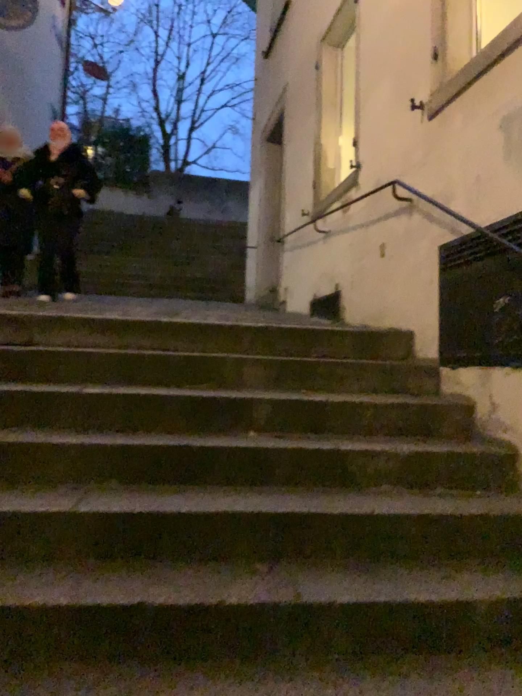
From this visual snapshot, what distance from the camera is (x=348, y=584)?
1.71 metres

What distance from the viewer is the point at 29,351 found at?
2.74 metres

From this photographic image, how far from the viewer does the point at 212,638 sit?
1577 millimetres

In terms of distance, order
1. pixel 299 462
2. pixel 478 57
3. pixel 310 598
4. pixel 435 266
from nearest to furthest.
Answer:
pixel 310 598
pixel 299 462
pixel 478 57
pixel 435 266

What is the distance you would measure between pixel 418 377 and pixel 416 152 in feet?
4.26

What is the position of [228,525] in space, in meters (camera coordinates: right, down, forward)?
(-0.10, 0.61, 1.93)

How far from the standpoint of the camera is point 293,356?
9.84 ft

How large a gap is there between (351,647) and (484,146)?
2.10m

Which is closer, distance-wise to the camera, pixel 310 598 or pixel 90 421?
pixel 310 598

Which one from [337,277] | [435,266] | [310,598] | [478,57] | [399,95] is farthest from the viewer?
[337,277]

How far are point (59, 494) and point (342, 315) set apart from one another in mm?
2772

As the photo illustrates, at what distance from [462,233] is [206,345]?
4.48ft

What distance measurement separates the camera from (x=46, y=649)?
149 centimetres

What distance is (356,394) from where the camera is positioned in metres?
2.66

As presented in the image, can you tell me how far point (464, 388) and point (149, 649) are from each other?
68.9 inches

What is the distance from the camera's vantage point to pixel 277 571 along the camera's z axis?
5.80ft

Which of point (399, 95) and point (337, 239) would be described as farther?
point (337, 239)

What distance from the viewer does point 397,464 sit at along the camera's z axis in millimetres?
2305

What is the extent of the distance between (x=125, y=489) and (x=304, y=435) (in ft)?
2.52

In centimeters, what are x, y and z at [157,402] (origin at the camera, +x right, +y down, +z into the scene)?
(-44, 27, 251)

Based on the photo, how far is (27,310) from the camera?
9.71 ft

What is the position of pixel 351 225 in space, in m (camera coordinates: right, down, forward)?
(0.66, -0.84, 4.25)

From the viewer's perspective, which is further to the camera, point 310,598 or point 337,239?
point 337,239
